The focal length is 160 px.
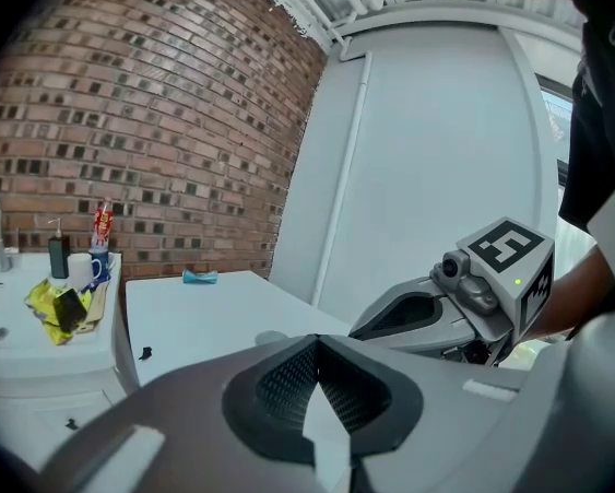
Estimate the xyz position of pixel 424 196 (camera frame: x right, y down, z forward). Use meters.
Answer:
(0.504, -0.226, 0.609)

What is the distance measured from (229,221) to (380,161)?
2.685 feet

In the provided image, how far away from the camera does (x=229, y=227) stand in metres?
0.831

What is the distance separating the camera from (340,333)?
505mm

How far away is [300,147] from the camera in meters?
1.029

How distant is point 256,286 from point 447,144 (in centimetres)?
109.4

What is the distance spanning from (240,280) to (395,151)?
97.5 cm

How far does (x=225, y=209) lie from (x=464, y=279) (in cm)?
89.9

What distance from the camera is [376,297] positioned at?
713mm

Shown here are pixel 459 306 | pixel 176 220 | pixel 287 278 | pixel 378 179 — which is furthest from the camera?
pixel 287 278

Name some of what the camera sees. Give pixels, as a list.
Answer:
- brick wall (133, 144)

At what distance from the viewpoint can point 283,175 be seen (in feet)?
3.305

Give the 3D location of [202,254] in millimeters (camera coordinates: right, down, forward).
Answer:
(-517, 33, 746)

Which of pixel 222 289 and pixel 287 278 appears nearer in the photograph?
pixel 222 289

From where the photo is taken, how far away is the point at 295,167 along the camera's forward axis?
3.426ft

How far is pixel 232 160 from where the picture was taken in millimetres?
736

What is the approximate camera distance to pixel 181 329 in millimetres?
346

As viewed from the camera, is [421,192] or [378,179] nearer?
[421,192]
